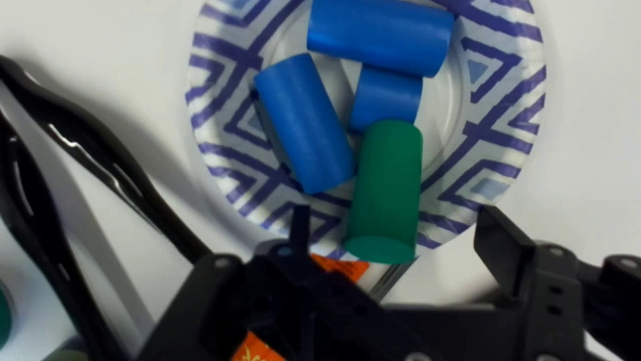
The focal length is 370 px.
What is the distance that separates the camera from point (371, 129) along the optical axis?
169 mm

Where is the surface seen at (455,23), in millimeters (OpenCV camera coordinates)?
(62, -72, 169)

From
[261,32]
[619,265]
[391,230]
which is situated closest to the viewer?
[619,265]

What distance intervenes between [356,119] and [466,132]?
54mm

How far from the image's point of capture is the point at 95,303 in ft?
0.648

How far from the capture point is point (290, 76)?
161 millimetres

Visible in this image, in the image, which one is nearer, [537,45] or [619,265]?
[619,265]

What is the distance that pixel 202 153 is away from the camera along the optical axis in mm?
165

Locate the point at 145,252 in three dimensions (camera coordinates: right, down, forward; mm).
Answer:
(-96, 40, 205)

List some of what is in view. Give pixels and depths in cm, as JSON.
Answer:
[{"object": "blue patterned dish", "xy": [502, 94], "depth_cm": 16.4}, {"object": "green cylinder", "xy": [385, 195], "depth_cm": 15.3}]

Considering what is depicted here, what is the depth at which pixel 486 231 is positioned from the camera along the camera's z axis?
0.149 meters

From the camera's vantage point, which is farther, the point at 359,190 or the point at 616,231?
the point at 616,231

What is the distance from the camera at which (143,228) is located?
203 mm

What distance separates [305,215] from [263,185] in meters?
0.036

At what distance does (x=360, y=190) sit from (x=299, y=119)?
0.135ft

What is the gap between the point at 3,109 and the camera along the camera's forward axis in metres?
0.193

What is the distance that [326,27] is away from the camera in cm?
15.5

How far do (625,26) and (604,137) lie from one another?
0.053 m
